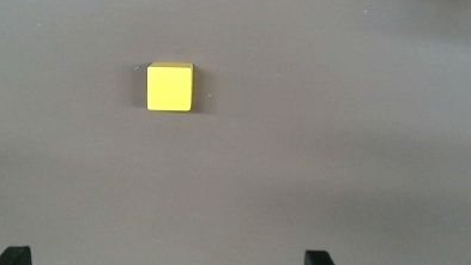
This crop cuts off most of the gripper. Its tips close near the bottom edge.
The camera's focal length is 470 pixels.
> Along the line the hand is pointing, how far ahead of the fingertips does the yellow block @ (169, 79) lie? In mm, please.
367
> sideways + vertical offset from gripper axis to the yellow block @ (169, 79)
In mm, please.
left 24 and up 32
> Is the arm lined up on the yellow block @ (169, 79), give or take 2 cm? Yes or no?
no
